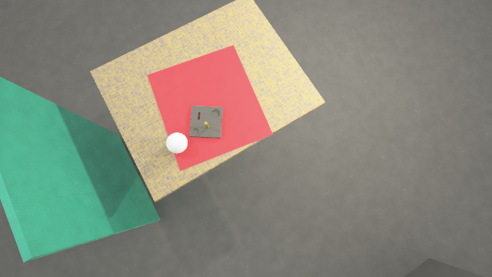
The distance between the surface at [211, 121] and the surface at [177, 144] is 15.6 cm.
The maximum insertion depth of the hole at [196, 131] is 0.4 cm.
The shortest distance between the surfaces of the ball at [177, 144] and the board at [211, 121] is 1.6 cm.
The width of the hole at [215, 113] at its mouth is 3.2 cm.
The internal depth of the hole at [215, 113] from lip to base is 0.6 cm.
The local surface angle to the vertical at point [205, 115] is 90°.
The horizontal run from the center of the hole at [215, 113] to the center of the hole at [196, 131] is 9.9 cm.
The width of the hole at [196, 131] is 2.2 cm.
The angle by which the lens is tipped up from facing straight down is 13°.
